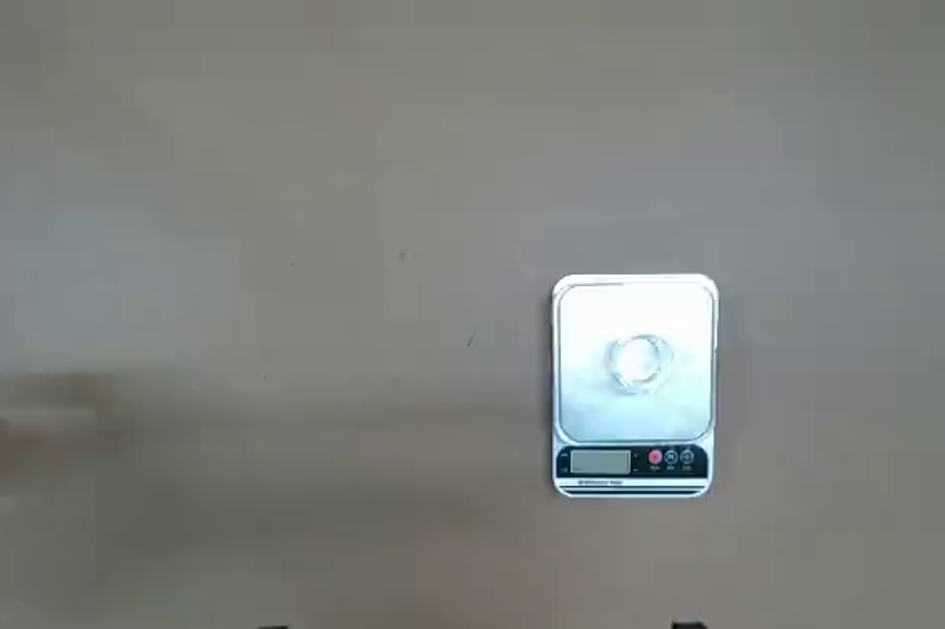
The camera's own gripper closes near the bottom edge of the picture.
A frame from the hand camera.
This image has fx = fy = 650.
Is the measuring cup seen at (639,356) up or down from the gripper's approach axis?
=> In the gripper's frame, the vertical direction toward the measuring cup seen at (639,356) is up.
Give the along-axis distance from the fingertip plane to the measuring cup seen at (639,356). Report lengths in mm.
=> Counting only the direction the gripper points, the measuring cup seen at (639,356) is ahead of the jaw tips by 418 mm.
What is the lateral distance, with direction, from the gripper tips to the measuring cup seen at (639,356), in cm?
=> Seen from the wrist camera, the measuring cup seen at (639,356) is offset from the fingertips by 10.9 cm right.
